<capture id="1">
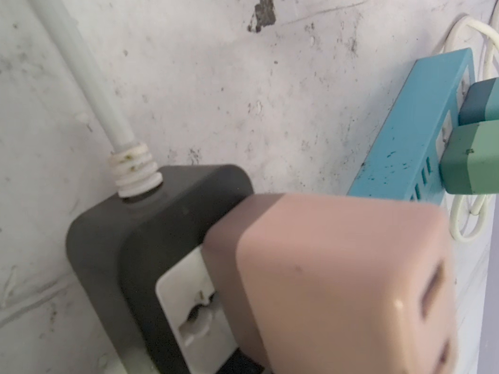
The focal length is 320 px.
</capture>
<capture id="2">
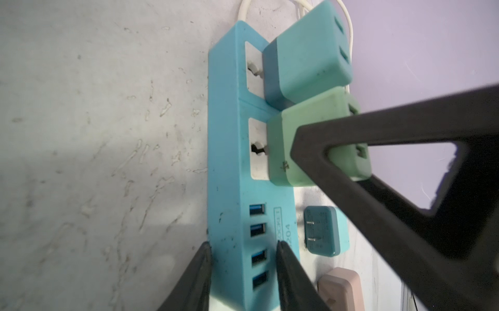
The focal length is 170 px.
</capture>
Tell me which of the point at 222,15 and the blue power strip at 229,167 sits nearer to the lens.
the blue power strip at 229,167
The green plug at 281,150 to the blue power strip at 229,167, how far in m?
around 0.030 m
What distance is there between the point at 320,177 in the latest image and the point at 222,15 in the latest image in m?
around 0.150 m
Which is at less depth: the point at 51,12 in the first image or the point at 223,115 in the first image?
the point at 51,12 in the first image
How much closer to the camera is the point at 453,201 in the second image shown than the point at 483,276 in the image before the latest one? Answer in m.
0.473 m
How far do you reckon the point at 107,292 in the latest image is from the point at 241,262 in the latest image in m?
around 0.055 m
